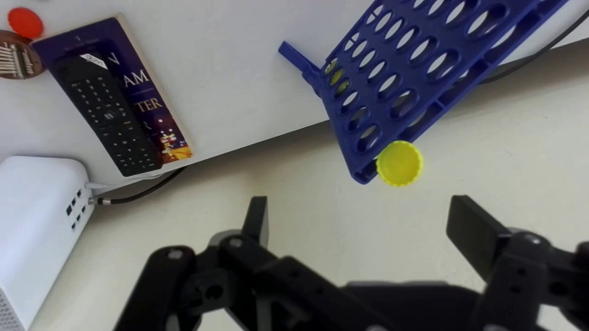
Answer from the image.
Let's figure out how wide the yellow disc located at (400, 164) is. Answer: ~3.1 centimeters.
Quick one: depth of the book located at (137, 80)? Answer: ~40.3 centimeters.
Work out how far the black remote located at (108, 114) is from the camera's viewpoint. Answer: ~39.7 centimeters.
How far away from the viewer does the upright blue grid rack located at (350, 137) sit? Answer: ~27.0 centimeters.
